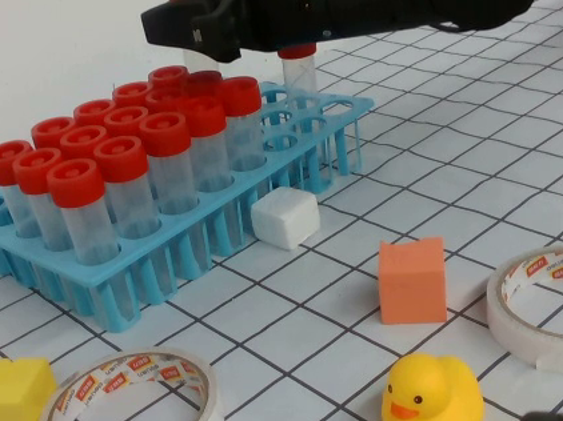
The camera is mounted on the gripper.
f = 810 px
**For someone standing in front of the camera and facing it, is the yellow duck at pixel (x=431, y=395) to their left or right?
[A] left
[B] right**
[A]

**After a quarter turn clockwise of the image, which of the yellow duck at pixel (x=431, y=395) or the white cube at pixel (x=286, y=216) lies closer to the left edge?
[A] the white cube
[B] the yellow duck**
[B]

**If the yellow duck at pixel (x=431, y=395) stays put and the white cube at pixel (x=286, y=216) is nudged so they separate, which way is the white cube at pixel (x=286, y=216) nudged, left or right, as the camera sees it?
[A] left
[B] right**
[A]

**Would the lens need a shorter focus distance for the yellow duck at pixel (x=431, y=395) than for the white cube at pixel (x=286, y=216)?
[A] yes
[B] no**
[A]

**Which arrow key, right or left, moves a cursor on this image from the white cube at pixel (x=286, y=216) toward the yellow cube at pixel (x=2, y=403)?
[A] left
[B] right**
[A]

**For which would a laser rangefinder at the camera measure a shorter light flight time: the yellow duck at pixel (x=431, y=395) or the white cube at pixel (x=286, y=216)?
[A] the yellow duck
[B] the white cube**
[A]

